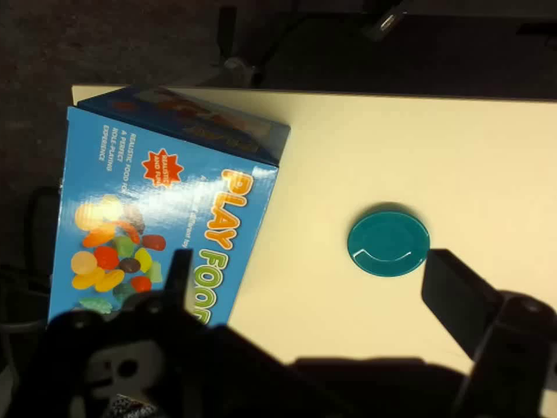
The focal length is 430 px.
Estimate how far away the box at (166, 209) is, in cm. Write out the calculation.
Physical size ~ 20.4 cm
Edges: (60, 199), (262, 218)
Size in the image = sqrt((262 - 60)**2 + (218 - 199)**2) = 203 px
Distance from the camera = focal length * physical size / size in the image = 430 * 20.4 / 203 = 43.2 cm
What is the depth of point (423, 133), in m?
0.501
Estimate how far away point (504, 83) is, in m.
1.217
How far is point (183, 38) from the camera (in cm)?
137.1
